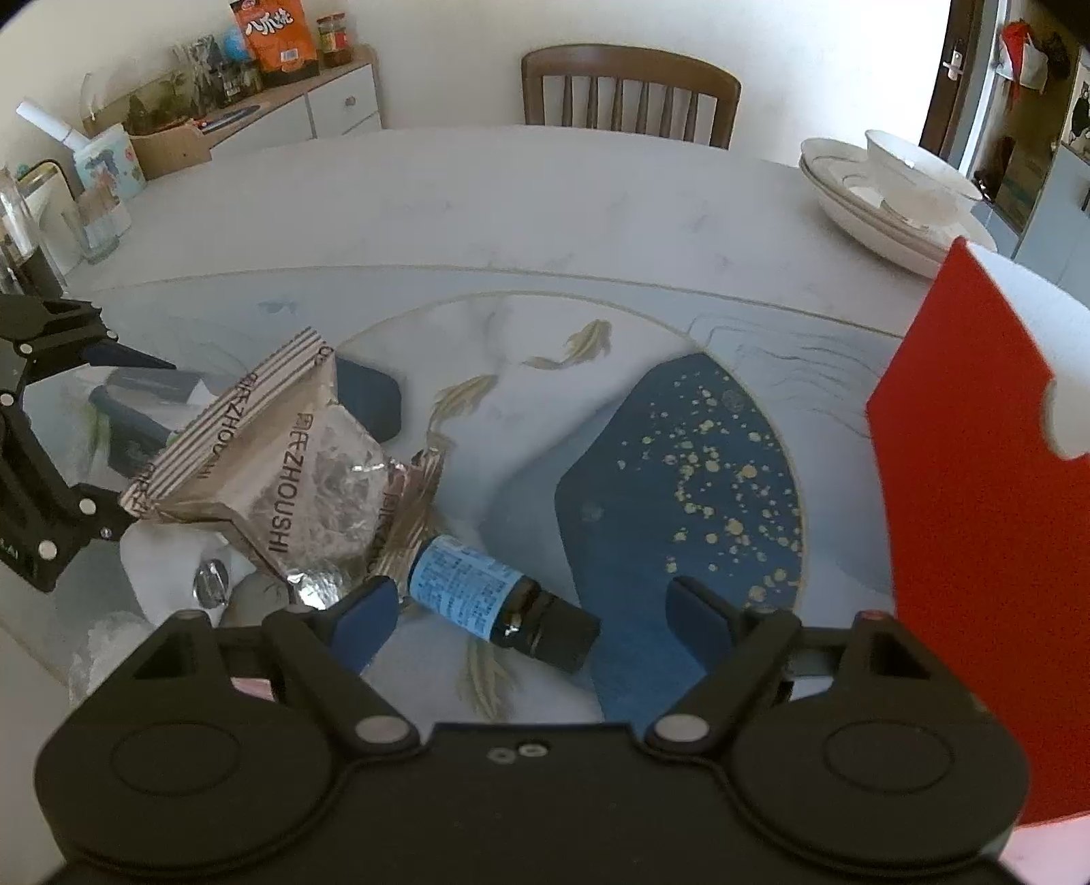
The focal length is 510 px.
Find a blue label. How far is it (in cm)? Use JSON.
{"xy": [490, 596], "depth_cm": 14.9}
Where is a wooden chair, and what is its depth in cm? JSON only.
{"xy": [631, 64], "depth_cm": 78.1}
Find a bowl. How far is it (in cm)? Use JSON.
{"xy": [917, 187], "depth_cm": 26.1}
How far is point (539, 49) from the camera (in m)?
0.827
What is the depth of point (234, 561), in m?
0.167
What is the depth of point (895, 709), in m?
0.048
